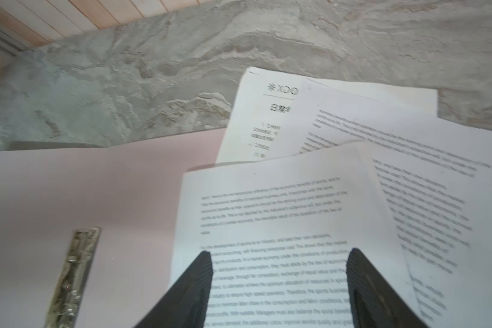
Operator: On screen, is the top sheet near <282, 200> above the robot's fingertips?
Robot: Yes.
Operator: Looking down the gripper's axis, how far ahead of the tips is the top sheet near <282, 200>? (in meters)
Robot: Around 0.096m.
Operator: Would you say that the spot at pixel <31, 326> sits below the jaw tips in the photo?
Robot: Yes.
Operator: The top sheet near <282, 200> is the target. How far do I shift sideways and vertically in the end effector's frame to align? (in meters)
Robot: 0.009m right and 0.048m down.
